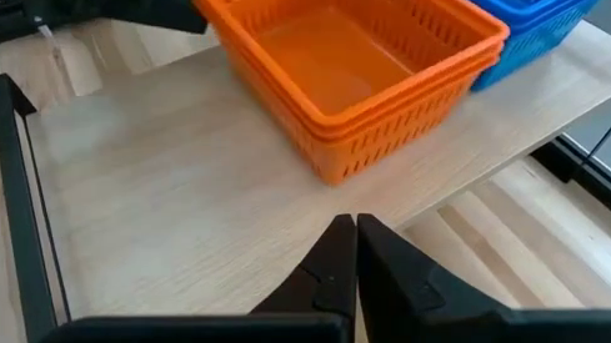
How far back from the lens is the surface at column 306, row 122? The surface at column 306, row 122 sits about 18.5 cm away.
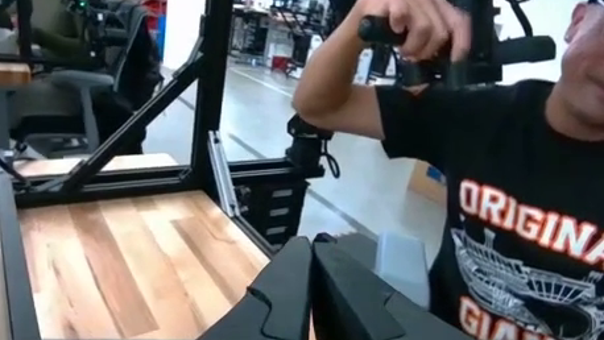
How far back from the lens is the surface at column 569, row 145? The surface at column 569, row 145 sits about 53.5 cm away.
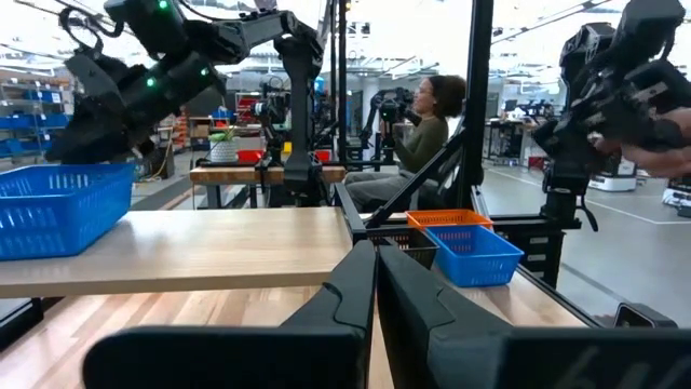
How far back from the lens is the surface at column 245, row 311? The surface at column 245, row 311 sits about 48.4 cm away.
